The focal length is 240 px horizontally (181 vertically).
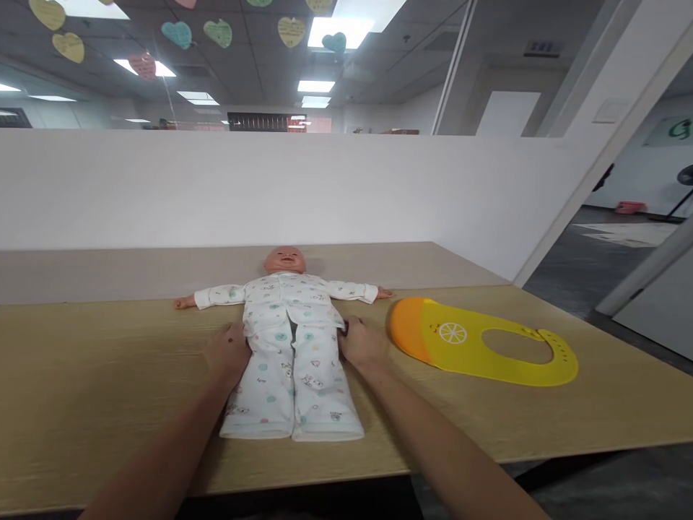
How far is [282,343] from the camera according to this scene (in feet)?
1.228

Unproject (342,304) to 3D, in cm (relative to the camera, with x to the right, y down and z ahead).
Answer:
(-1.3, 13.9, 56.1)

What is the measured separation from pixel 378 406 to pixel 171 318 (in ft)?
1.476

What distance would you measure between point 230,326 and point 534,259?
1380mm

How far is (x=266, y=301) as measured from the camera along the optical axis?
435 millimetres

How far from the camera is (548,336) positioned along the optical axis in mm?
537

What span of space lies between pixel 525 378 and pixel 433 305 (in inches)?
8.25

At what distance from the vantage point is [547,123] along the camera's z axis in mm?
960

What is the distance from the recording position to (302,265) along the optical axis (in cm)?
61.2

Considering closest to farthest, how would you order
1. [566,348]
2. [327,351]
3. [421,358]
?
[327,351] < [421,358] < [566,348]

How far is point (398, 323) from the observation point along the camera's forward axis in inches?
19.96

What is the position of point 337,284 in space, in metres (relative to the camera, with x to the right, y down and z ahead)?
(-0.026, 0.082, 0.587)

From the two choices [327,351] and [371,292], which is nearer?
[327,351]

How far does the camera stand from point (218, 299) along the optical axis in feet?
1.639

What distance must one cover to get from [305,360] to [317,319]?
87 mm

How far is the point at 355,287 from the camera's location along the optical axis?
22.86 inches

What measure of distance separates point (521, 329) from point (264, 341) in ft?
1.661

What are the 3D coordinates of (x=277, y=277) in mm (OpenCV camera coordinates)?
(-162, 54, 529)

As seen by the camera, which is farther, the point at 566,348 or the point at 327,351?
the point at 566,348

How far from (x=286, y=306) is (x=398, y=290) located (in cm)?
32.6

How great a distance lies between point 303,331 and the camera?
386 millimetres

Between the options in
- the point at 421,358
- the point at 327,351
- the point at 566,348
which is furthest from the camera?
the point at 566,348
